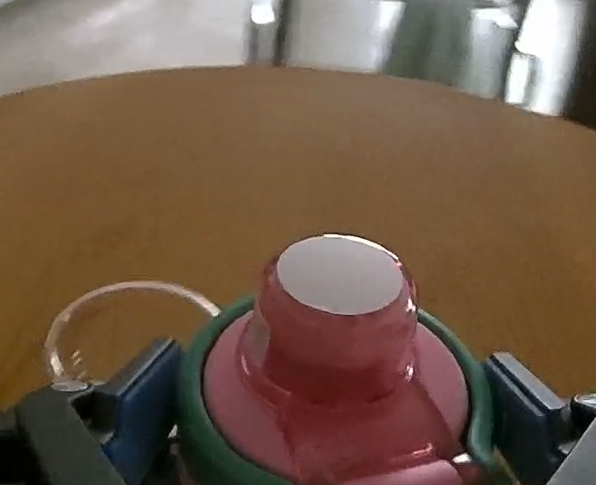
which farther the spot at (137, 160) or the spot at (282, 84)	spot at (282, 84)
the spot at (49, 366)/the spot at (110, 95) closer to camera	spot at (49, 366)
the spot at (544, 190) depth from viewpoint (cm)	54
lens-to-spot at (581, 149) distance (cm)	61
